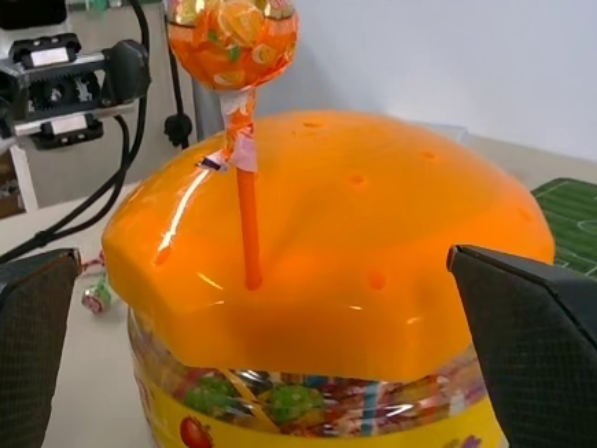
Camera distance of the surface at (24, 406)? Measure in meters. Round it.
It's roughly 0.07 meters from the lens.
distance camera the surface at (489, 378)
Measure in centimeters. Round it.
Roughly 10 centimeters from the viewpoint.
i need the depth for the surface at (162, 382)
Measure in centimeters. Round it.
The surface at (162, 382) sits about 16 centimeters away.
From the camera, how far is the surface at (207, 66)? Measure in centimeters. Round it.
That's 10 centimeters.
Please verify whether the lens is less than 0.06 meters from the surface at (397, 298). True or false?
False.
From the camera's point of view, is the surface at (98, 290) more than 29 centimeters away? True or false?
True.
